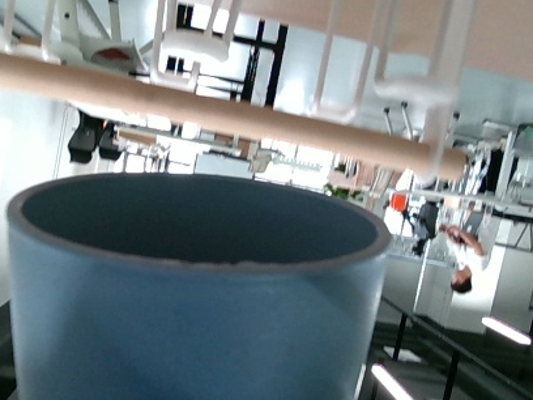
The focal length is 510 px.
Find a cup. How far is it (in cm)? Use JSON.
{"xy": [200, 333], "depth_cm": 7.3}
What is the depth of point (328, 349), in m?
0.082
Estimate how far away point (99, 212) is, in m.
0.122
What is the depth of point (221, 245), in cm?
13.5
